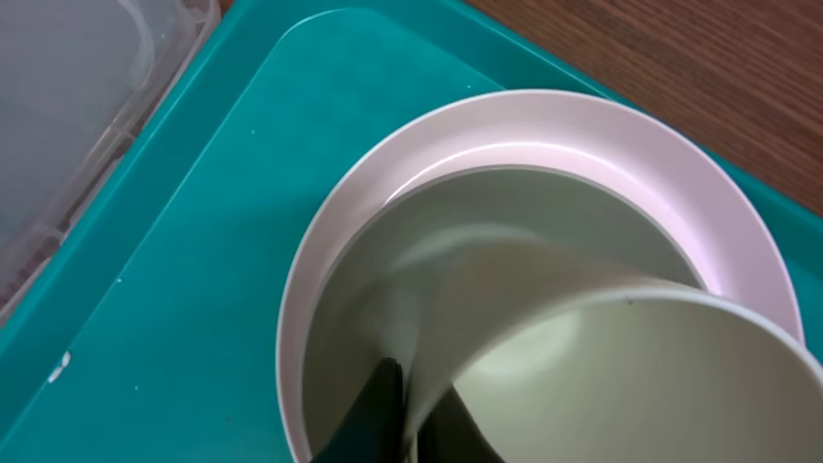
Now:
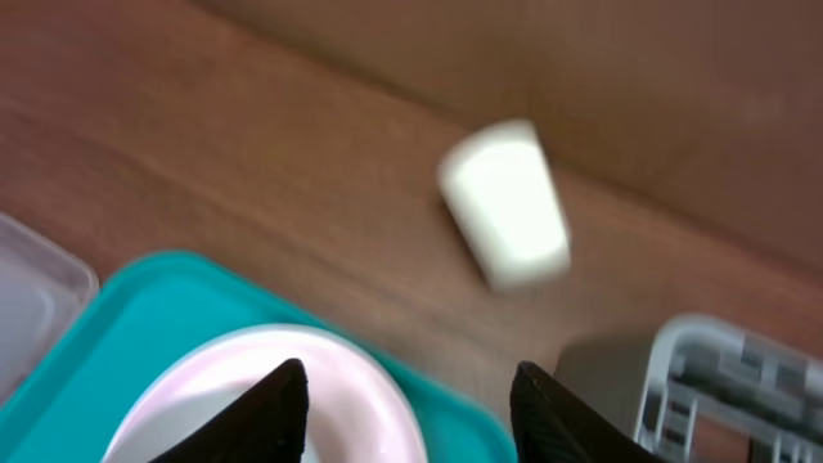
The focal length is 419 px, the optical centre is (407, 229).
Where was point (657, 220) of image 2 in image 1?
out of view
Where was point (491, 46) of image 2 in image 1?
out of view
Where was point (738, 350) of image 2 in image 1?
out of view
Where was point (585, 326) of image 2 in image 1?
out of view
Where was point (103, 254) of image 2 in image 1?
out of view
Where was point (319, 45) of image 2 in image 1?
out of view
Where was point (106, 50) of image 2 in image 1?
out of view
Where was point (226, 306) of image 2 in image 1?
[432, 55]
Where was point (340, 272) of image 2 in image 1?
[608, 18]
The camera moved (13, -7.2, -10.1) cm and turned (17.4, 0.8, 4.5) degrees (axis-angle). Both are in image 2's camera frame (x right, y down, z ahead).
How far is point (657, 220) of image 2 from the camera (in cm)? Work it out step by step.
In image 1: out of view, so can't triangulate
Estimated depth: about 33.0 cm
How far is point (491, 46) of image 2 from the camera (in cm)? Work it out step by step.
In image 1: out of view, so can't triangulate
Estimated depth: about 28.1 cm
